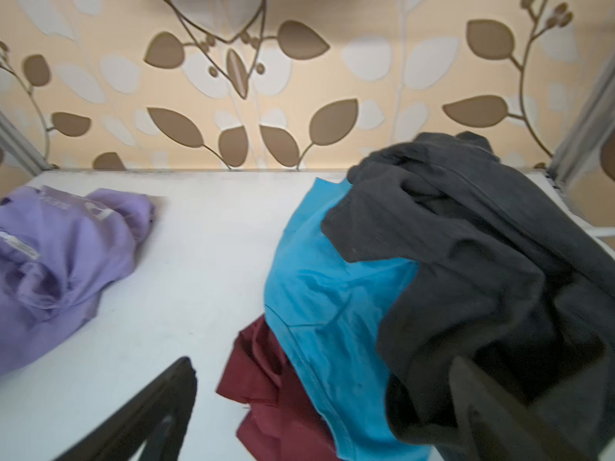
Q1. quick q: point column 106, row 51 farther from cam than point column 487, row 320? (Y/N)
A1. Y.

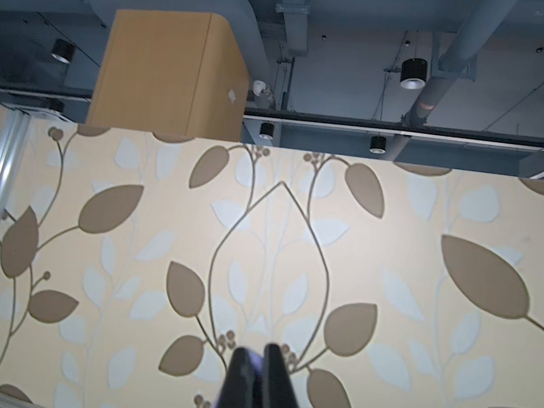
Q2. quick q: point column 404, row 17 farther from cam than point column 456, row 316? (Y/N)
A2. Y.

